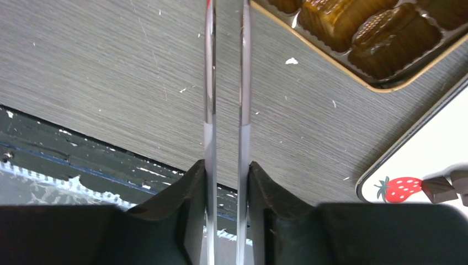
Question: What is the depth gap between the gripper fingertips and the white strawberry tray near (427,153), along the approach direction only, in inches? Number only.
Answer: 2.9

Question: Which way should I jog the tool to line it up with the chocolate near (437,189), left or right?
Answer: right

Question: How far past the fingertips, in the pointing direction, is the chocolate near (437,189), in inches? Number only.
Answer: 1.9

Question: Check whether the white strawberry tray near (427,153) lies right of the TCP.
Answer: yes

